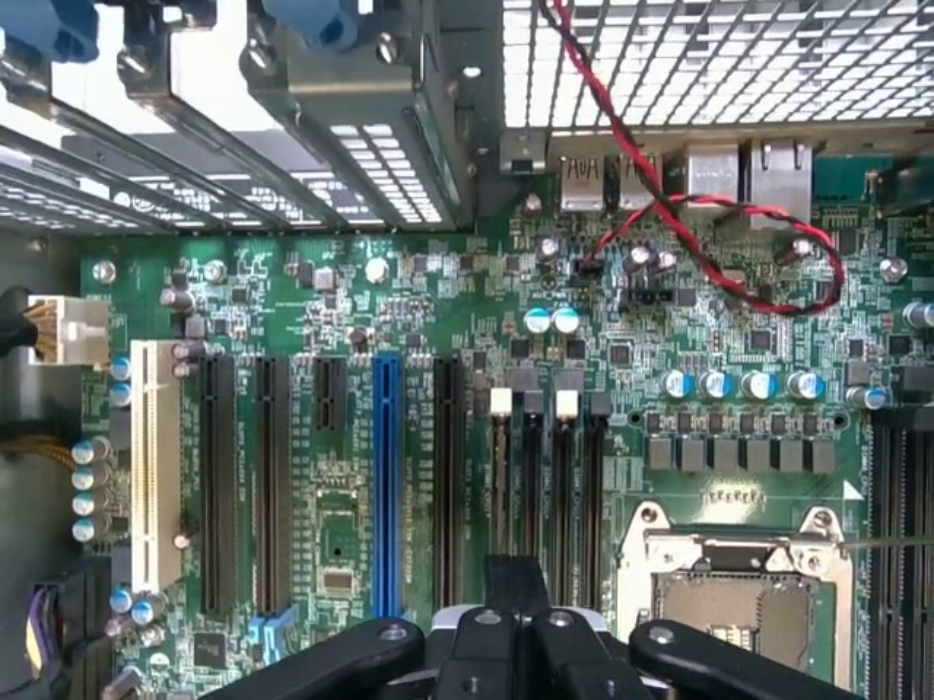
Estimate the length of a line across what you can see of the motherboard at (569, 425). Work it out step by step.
True size ~ 27.5 cm
Edge pixels: (83, 429), (869, 424)
Apparent size = sqrt((869 - 83)**2 + (429 - 424)**2) = 786 px
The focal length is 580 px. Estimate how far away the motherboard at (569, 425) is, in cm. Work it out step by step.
Distance from the camera = focal length * true size / apparent size = 580 * 27.5 / 786 = 20.3 cm
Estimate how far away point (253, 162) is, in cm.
12.8
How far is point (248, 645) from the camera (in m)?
0.206
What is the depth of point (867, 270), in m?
0.187
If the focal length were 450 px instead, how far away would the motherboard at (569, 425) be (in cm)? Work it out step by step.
Distance from the camera = focal length * true size / apparent size = 450 * 27.5 / 786 = 15.7 cm
